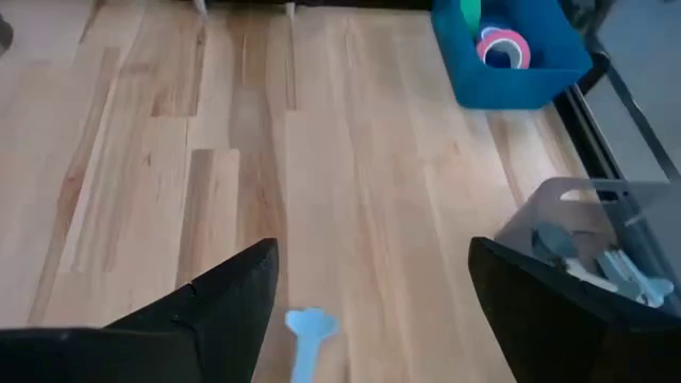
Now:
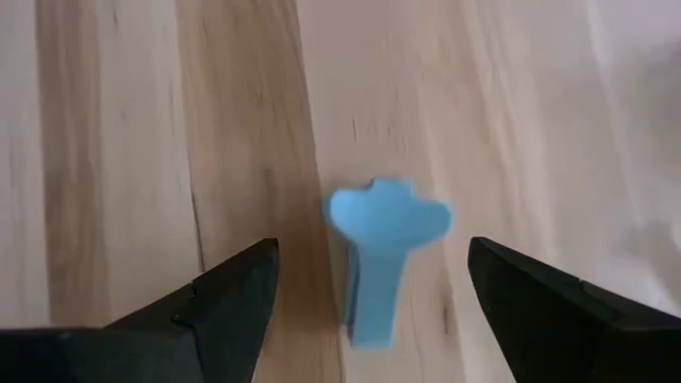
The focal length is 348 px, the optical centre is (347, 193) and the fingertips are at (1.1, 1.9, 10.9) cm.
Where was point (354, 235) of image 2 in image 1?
[296, 330]
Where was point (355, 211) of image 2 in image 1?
[297, 319]
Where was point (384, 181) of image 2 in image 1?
[310, 307]
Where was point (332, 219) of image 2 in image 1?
[286, 323]
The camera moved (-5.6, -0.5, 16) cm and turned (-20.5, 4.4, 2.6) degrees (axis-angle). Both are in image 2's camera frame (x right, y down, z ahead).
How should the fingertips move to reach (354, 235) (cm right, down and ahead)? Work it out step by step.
In image 1: (296, 330)
Lens distortion: small
With the camera's turn undone = (296, 330) rotated by (20.5, -4.4, -2.6) degrees = (276, 202)
Disparity in x = 276 − 354 = -78 px
Pixels from centre = 276 − 347 = -71 px
Depth = (focal length × move right − pixels from centre × move ahead) / disparity = (348 × (-5.6) − (-71) × 16) / (-78) = (-1948.8 − (-1136)) / (-78) = -812.8 / (-78) = 10.4 cm
Right of the camera = (x − centre x) × depth / focal length = (354 − 347) × 10.4 / 348 = 0.2 cm
Down from the camera = (y − centre y) × depth / focal length = (235 − 193) × 10.4 / 348 = 1.3 cm
From the fingertips = (right, down, depth) − fingertips = (0.2, 1.3, 10.4) − (1.1, 1.9, 10.9) = (-0.9, -0.6, -0.5) cm
Would closing now pinch that exact spot? yes
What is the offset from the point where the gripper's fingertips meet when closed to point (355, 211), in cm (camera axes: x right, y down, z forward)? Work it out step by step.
In image 1: (297, 319)
Lens distortion: small
With the camera's turn undone = (297, 319) rotated by (20.5, -4.4, -2.6) degrees = (276, 193)
Disparity in x = 276 − 355 = -79 px
Pixels from centre = 276 − 347 = -71 px
Depth = (focal length × move right − pixels from centre × move ahead) / disparity = (348 × (-5.6) − (-71) × 16) / (-79) = (-1948.8 − (-1136)) / (-79) = -812.8 / (-79) = 10.3 cm
Right of the camera = (x − centre x) × depth / focal length = (355 − 347) × 10.3 / 348 = 0.2 cm
Down from the camera = (y − centre y) × depth / focal length = (211 − 193) × 10.3 / 348 = 0.5 cm
From the fingertips = (right, down, depth) − fingertips = (0.2, 0.5, 10.3) − (1.1, 1.9, 10.9) = (-0.9, -1.4, -0.6) cm
Would closing now pinch that exact spot? maybe
